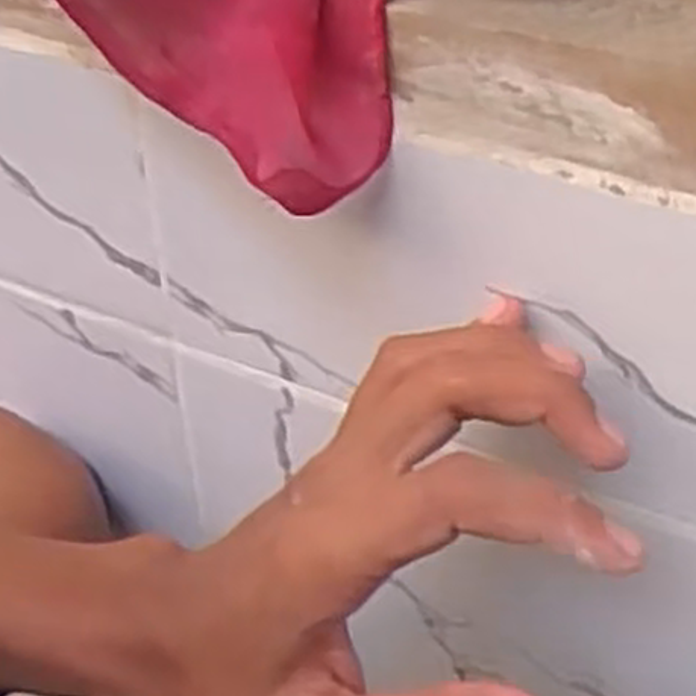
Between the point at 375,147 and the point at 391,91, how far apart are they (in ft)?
0.060

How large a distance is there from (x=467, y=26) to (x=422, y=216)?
0.069m

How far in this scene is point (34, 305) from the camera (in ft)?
1.731

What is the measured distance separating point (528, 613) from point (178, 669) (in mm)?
147

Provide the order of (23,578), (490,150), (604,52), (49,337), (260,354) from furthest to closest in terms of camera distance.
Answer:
(49,337) → (260,354) → (23,578) → (490,150) → (604,52)

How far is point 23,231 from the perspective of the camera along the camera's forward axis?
0.502m

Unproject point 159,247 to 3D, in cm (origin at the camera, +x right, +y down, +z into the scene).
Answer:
(-7.1, -3.9, 46.0)

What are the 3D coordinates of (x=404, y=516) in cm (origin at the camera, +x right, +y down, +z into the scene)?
(1.4, 4.2, 31.1)

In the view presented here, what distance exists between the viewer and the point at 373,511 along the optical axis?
31.8 cm

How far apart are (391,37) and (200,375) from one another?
18.7 cm

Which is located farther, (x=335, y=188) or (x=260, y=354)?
(x=260, y=354)

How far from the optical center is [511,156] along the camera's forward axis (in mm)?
347

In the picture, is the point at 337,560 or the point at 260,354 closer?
the point at 337,560

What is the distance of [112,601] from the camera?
38.7cm

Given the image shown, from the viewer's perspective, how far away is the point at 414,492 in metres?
0.314

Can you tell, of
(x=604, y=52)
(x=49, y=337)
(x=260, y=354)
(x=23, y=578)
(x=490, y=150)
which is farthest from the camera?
(x=49, y=337)

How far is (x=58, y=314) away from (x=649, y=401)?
267mm

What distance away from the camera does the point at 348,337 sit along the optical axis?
42.6 cm

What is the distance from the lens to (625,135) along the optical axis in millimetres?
322

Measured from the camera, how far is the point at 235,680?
1.141 feet

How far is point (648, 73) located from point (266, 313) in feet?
0.603

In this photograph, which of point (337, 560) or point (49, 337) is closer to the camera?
point (337, 560)

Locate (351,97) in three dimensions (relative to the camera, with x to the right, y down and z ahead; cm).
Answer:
(0.1, -7.6, 35.8)
